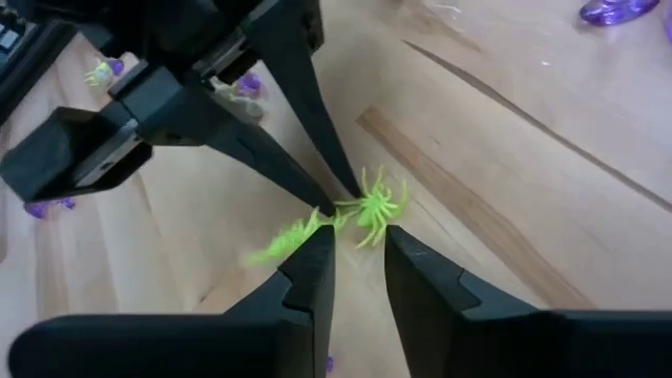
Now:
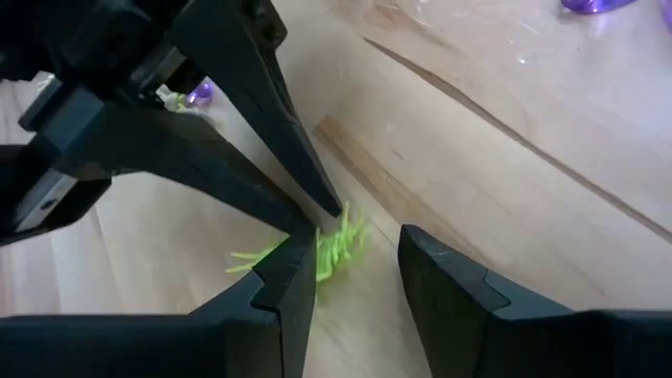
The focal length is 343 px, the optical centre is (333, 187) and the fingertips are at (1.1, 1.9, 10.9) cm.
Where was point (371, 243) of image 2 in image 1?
[410, 213]
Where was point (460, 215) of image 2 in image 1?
[489, 190]
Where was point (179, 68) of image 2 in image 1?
[233, 62]
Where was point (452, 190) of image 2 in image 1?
[482, 170]
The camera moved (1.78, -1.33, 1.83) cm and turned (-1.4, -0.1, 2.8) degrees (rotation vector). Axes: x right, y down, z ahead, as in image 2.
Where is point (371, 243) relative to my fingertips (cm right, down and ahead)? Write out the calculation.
Same point in image 1: (410, 213)
Lens distortion: small
With the camera's turn undone = (410, 213) rotated by (1.4, 0.1, -2.8) degrees = (411, 201)
Shift in y = 201 - 243 = -42 px
Pixels from centre = 201 - 187 = 14 px
Depth = (focal length × move down - pixels from centre × move ahead) / shift = (343 × (-1.33) - 14 × 1.83) / (-42) = (-456.19 - 25.62) / (-42) = -481.81 / (-42) = 11.5 cm
Right of the camera = (x - centre x) × depth / focal length = (371 - 333) × 11.5 / 343 = 1.3 cm
Down from the camera = (y - centre y) × depth / focal length = (243 - 187) × 11.5 / 343 = 1.9 cm
Offset = (right, down, depth) - fingertips = (1.3, 1.9, 11.5) - (1.1, 1.9, 10.9) = (0.2, 0.0, 0.6) cm
Between the fingers? maybe
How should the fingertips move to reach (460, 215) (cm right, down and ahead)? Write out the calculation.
Same point in image 1: (489, 190)
Lens distortion: small
With the camera's turn undone = (489, 190) rotated by (1.4, 0.1, -2.8) degrees = (490, 174)
Shift in y = 174 - 215 = -41 px
Pixels from centre = 174 - 187 = -13 px
Depth = (focal length × move down - pixels from centre × move ahead) / shift = (343 × (-1.33) - (-13) × 1.83) / (-41) = (-456.19 - (-23.79)) / (-41) = -432.4 / (-41) = 10.5 cm
Right of the camera = (x - centre x) × depth / focal length = (460 - 333) × 10.5 / 343 = 3.9 cm
Down from the camera = (y - centre y) × depth / focal length = (215 - 187) × 10.5 / 343 = 0.9 cm
Offset = (right, down, depth) - fingertips = (3.9, 0.9, 10.5) - (1.1, 1.9, 10.9) = (2.8, -1.0, -0.4) cm
Between the fingers? maybe
